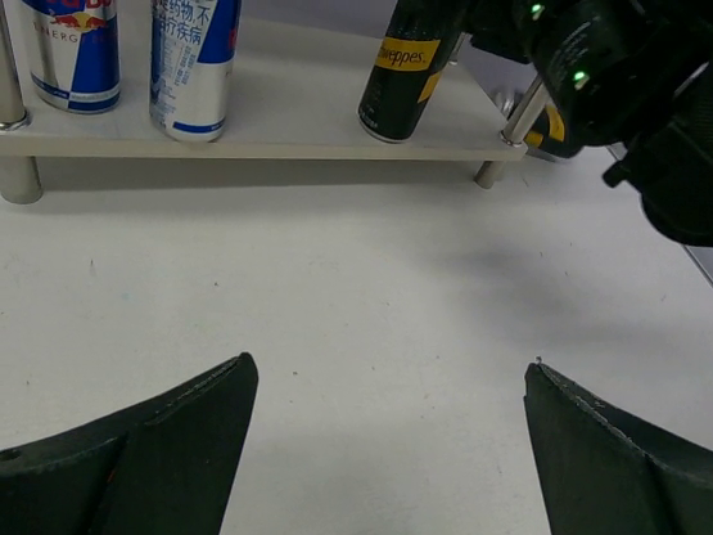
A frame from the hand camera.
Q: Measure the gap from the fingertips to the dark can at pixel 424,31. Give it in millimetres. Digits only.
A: 335
